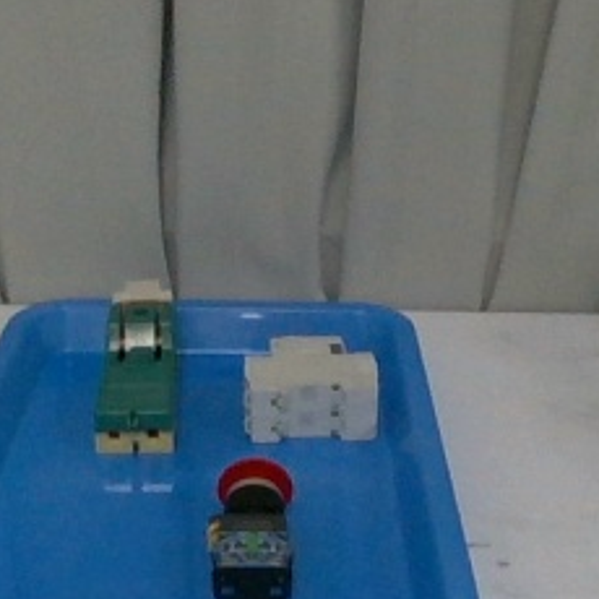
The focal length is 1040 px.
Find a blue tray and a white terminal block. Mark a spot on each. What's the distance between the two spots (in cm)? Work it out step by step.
Blue tray: pixel (63, 545), depth ≈ 53.0 cm
White terminal block: pixel (313, 389), depth ≈ 59.5 cm
Gap across the image ≈ 15.2 cm
Depth gap = 59.5 - 53.0 = 6.5 cm
Distance = sqrt(gap across the image^2 + depth gap^2) = sqrt(15.2^2 + 6.5^2) = 16.5 cm
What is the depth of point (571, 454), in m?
0.606
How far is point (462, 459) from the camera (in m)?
0.603
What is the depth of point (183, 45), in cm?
64.7
